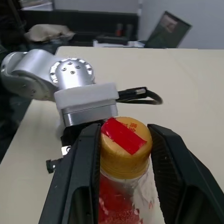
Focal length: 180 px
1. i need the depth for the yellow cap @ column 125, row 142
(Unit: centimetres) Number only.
8.7
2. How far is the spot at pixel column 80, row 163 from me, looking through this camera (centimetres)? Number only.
6.6
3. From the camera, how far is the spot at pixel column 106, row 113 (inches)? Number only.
6.0
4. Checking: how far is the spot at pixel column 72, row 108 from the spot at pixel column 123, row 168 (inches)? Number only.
3.0
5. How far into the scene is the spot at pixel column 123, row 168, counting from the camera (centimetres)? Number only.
8.7
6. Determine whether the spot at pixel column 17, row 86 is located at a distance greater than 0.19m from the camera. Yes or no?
yes
